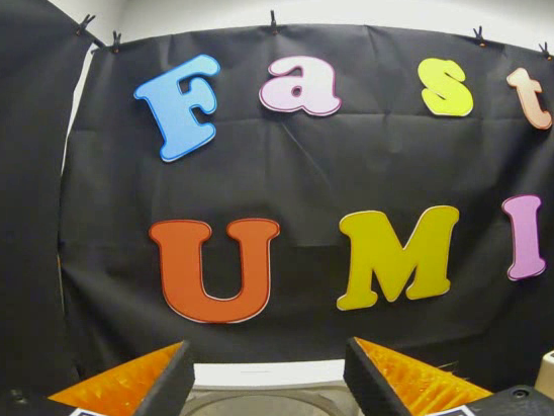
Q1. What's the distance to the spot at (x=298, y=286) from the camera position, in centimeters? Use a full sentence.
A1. In camera coordinates, the spot at (x=298, y=286) has a depth of 70.7 centimeters.

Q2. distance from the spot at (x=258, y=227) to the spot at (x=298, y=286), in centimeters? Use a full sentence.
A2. distance from the spot at (x=258, y=227) to the spot at (x=298, y=286) is roughly 17.8 centimeters

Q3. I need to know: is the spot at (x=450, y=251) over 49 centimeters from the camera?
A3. yes

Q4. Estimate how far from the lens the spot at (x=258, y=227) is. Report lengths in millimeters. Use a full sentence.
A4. The spot at (x=258, y=227) is at a depth of 722 millimeters.

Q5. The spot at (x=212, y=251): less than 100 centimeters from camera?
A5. yes

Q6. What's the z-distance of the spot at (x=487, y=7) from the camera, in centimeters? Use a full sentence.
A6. The estimated depth of the spot at (x=487, y=7) from the camera is 97.1 centimeters.

